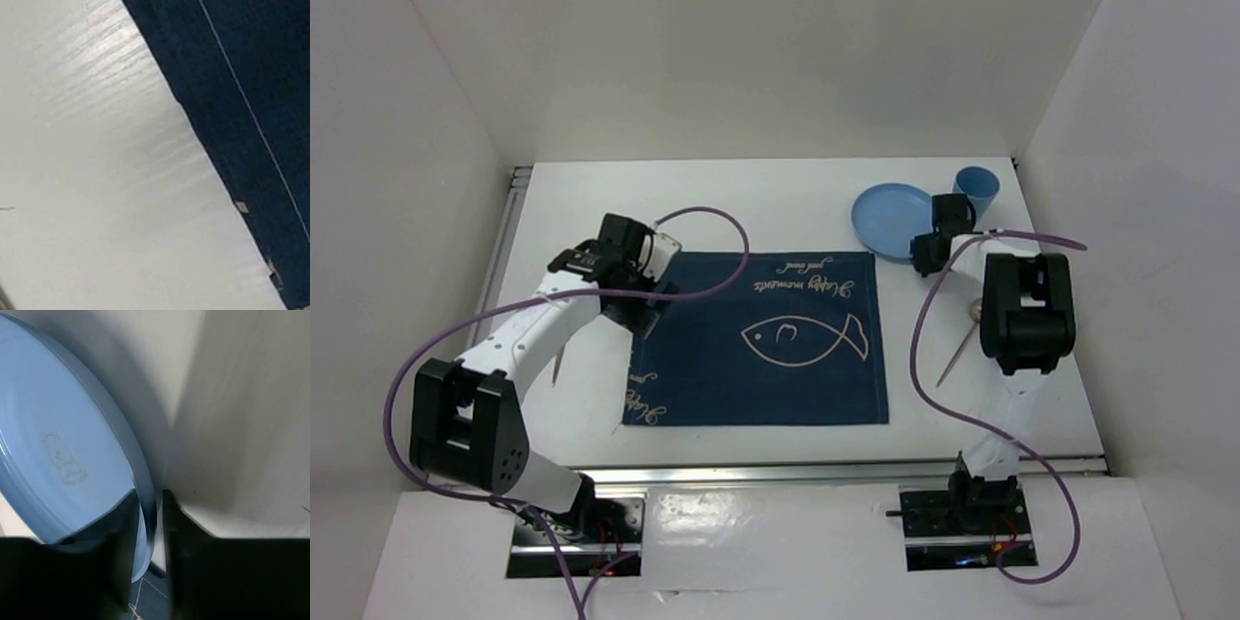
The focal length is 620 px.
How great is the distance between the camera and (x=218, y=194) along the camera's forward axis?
239 mm

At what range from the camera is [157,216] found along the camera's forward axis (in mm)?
251

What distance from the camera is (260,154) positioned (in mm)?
225

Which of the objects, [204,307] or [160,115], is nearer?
[160,115]

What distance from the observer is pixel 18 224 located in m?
0.275

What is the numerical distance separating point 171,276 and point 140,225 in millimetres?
26

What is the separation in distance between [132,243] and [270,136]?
0.253ft

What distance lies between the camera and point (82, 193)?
0.258m

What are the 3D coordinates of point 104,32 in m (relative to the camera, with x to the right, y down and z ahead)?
(-0.018, -0.044, 0.231)

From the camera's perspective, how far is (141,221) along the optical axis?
0.834 feet

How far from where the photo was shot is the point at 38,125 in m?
0.253

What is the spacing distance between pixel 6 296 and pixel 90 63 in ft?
0.413

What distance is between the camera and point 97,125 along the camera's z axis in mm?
245

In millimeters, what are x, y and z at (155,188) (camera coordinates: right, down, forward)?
(0, 14, 247)

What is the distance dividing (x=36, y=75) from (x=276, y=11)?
95 millimetres

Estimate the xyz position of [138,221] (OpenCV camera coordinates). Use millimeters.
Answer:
(-7, 28, 255)

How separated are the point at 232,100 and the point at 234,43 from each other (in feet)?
0.065

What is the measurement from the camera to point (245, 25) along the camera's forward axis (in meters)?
0.212

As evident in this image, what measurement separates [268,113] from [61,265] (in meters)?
0.118
